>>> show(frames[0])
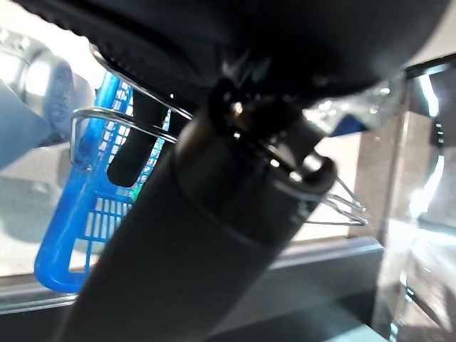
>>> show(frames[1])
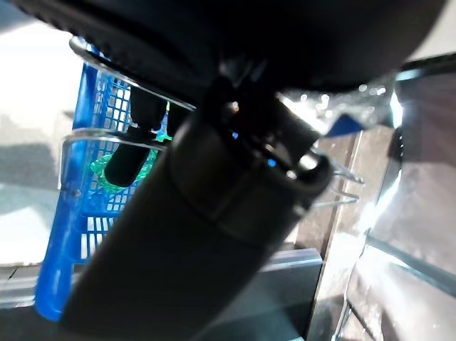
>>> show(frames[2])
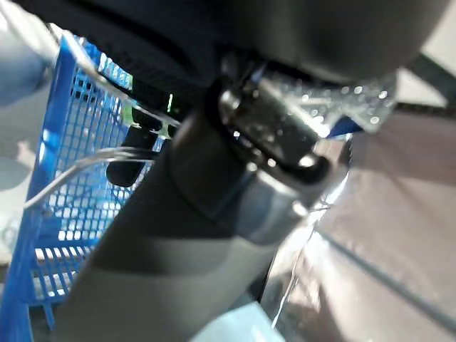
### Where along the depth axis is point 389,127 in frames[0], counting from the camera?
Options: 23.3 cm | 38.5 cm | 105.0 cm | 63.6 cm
63.6 cm

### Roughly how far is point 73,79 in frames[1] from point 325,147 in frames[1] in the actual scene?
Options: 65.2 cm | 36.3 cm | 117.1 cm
65.2 cm

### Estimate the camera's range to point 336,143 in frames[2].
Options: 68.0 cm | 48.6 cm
68.0 cm

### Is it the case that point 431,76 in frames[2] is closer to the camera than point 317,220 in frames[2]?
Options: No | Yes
Yes

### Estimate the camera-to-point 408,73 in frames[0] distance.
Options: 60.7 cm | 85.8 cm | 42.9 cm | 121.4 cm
60.7 cm

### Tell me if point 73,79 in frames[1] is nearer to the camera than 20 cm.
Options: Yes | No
No

